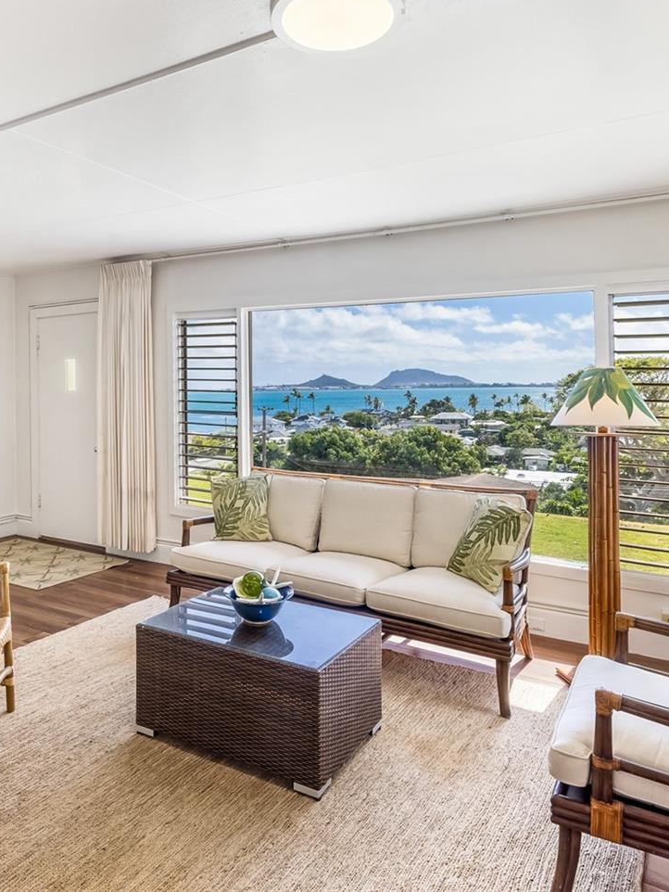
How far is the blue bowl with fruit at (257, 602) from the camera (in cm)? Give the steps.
Edge pixels: (236, 614), (279, 572)
Actual size ≈ 24.8 cm
Size in pixels = √((279 − 236)² + (614 − 572)²) = 60 px
Focal length ≈ 660 px
Distance = focal length × actual size / size in pixels = 660 × 24.8 / 60 = 272.8 cm
